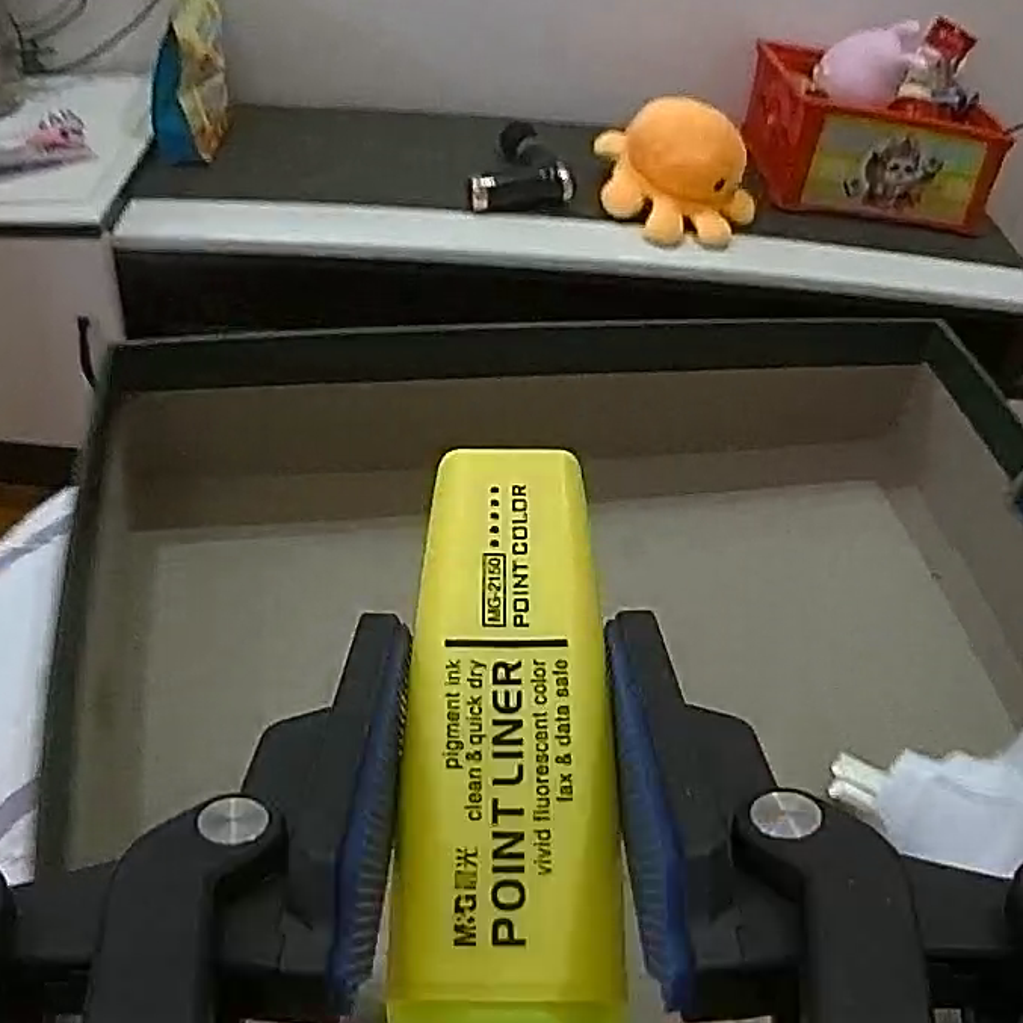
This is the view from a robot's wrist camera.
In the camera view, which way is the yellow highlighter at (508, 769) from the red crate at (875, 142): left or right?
left
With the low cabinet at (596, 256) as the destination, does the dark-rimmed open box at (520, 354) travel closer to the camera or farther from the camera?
farther
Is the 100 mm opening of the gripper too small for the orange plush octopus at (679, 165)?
yep
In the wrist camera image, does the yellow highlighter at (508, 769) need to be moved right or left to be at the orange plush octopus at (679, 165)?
right
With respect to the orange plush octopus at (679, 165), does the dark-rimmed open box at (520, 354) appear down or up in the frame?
down
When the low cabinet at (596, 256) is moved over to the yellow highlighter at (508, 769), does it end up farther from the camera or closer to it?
closer
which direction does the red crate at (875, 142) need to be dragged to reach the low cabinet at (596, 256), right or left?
left
